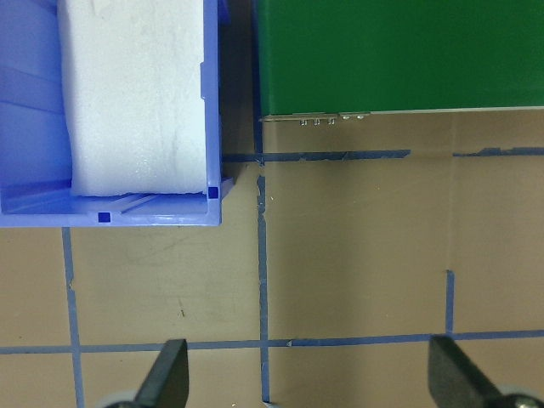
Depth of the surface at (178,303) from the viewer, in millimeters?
Approx. 502 mm

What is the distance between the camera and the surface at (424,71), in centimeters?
Approx. 40.3 cm

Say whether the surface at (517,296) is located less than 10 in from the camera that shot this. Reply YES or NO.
NO

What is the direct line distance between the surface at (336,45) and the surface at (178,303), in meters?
Approx. 0.355 m

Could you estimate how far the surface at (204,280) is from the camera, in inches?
Approx. 19.7 in

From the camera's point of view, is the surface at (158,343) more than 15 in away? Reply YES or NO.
YES

